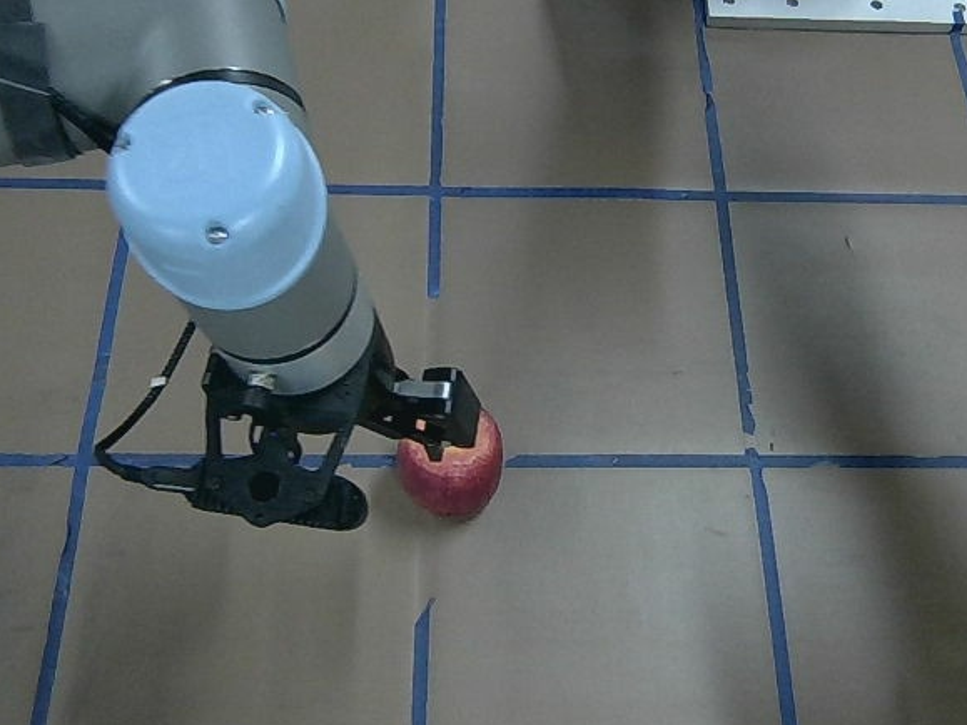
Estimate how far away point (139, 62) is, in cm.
48.2
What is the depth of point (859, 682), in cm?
79.2
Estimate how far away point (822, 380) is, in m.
0.900
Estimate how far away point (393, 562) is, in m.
0.816
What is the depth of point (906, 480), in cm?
86.4
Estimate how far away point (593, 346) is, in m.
0.905
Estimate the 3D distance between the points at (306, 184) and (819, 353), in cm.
57.4
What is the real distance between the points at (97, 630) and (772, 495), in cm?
48.0
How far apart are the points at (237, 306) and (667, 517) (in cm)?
46.7
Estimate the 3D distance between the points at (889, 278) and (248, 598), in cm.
55.8
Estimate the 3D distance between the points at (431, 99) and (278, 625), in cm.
46.3
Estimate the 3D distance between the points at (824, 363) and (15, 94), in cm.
63.2
